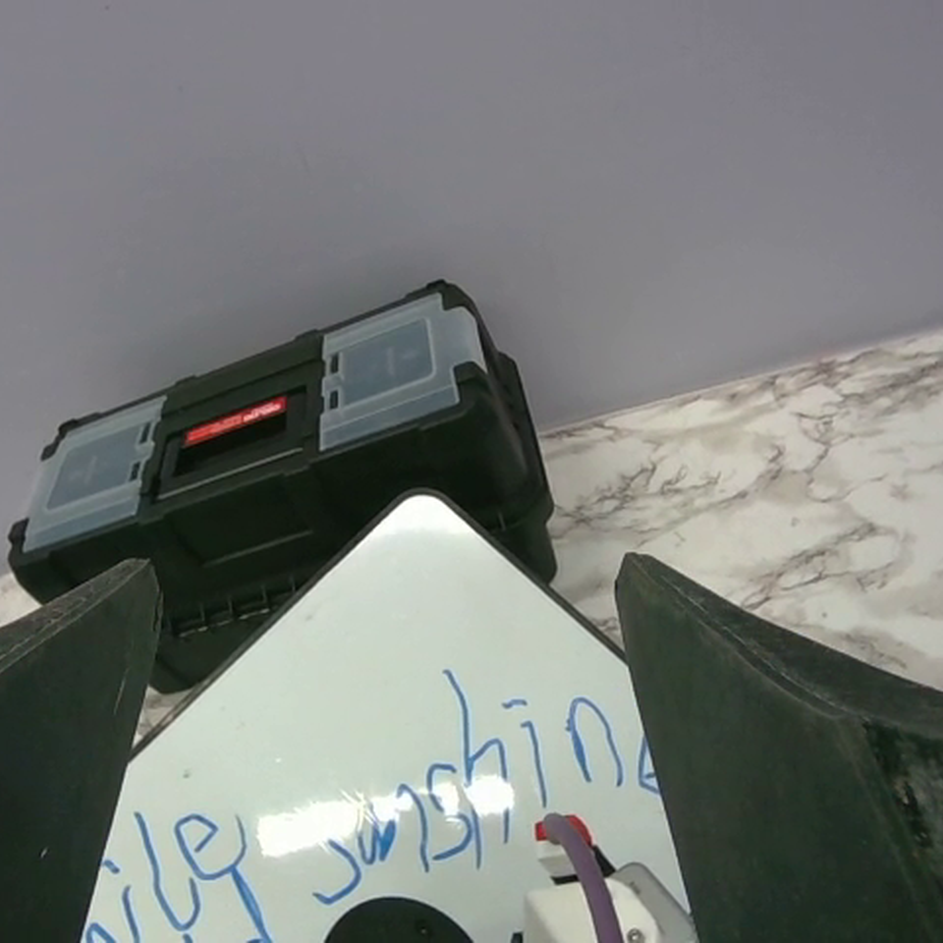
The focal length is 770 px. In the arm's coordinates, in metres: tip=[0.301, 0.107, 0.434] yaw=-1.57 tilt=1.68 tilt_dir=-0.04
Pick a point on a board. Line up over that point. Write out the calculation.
Board: pixel (427, 706)
Spot straight below the gripper: (604, 904)
Error right in the picture ≈ -0.102 m
Error up in the picture ≈ 0.154 m
Picture right, in the arm's axes = (cos(yaw), sin(yaw)) = (cos(-1.57), sin(-1.57)) = (0.001, -1.000)
Picture up, in the arm's axes = (-sin(yaw), cos(yaw)) = (1.000, 0.001)
Move = error right × picture right + error up × picture up = -0.102 × (0.001, -1.000) + 0.154 × (1.000, 0.001) = (0.154, 0.102) m
New position = tip + move = (0.301, 0.107) + (0.154, 0.102) = (0.455, 0.209) m
Distance to move = √(0.154² + 0.102²) = 0.185 m
Lined up already (within 0.02 m)? 0.185 ≥ 0.02, so no
